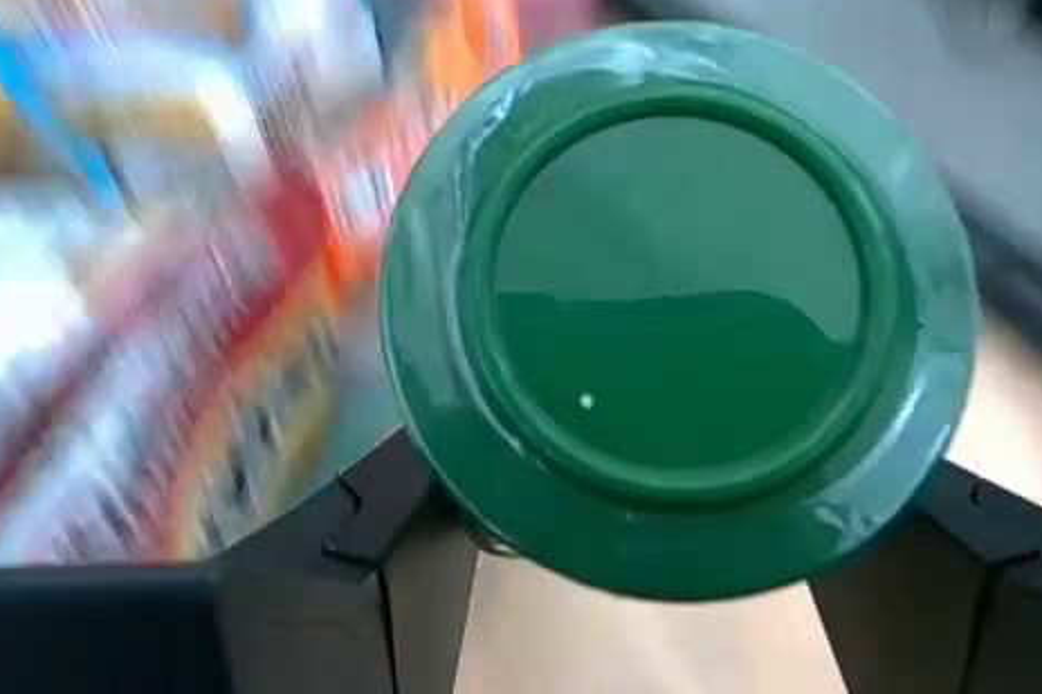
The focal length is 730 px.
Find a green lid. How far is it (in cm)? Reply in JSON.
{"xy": [681, 304], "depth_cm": 6.3}
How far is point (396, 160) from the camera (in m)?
0.171
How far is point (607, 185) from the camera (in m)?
0.065
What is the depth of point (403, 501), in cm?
7.0
